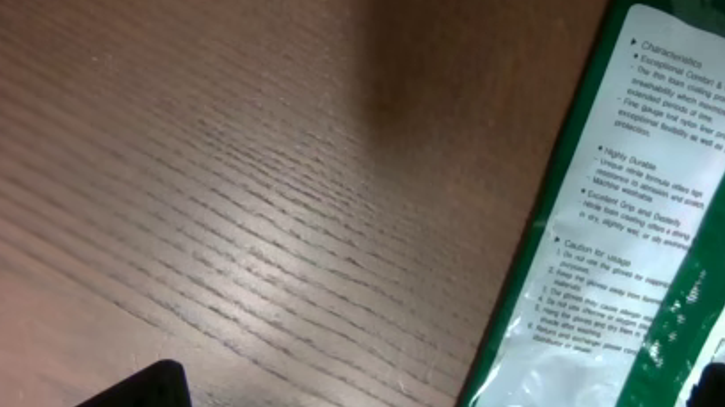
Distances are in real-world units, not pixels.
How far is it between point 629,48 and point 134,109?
0.532 feet

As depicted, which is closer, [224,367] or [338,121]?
[338,121]

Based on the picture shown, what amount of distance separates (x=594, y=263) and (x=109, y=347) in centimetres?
17.4

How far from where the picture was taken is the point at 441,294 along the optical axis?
0.206 meters

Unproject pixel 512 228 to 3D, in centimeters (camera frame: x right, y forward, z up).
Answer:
(5.3, 19.9, -0.9)

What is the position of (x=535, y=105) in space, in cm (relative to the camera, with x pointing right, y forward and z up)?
(5.9, 18.9, 3.3)

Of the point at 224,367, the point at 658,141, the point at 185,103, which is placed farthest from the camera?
the point at 224,367

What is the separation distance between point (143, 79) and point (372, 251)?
0.094 meters

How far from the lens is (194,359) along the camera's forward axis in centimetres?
21.9

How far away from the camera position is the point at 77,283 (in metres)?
0.215

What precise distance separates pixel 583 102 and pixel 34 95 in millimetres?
179

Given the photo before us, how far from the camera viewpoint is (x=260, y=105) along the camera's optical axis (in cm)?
19.6

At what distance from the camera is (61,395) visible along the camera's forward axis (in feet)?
0.741

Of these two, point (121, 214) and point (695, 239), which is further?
point (121, 214)

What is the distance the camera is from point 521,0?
18.1cm

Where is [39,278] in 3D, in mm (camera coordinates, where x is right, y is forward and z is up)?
(-111, 215, -26)

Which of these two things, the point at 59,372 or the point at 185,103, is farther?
the point at 59,372

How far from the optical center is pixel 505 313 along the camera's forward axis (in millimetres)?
197

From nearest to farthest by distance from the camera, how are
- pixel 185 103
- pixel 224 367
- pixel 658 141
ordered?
pixel 658 141 < pixel 185 103 < pixel 224 367

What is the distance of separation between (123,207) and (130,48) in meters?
0.053

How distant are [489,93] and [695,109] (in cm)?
6.7

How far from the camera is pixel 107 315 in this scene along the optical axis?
21.7 centimetres

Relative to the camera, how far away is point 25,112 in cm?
20.2
